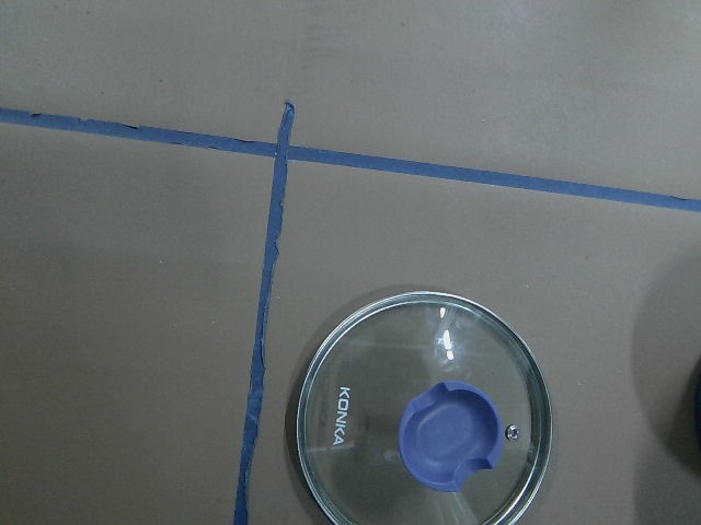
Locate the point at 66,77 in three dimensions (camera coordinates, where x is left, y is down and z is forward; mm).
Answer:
(193, -128, 344)

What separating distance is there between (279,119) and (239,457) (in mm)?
230

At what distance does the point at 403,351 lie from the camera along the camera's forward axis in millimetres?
344

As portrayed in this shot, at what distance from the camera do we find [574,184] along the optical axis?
38.3cm

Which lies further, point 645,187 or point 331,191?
point 645,187

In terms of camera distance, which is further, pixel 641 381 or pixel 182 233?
pixel 641 381

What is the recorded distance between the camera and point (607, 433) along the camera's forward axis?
0.361m

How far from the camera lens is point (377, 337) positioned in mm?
343

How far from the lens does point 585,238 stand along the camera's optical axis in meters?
0.378

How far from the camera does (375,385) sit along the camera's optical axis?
33.9 centimetres

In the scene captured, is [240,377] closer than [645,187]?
Yes

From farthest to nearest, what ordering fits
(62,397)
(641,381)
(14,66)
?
(641,381)
(14,66)
(62,397)

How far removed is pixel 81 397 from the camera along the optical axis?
1.049ft

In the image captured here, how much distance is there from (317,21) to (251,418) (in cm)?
28.4

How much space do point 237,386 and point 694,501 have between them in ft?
1.098

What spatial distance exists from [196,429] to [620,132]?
1.237ft

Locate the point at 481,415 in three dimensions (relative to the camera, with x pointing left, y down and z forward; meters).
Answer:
(-0.077, 0.088, 0.300)

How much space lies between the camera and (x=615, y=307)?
374 millimetres

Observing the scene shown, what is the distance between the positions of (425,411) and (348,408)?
5.9cm

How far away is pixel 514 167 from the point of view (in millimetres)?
378

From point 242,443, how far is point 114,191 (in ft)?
0.610

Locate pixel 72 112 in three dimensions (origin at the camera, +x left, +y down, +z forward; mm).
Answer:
(187, -103, 342)

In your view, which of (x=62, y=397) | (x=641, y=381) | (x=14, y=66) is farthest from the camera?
(x=641, y=381)
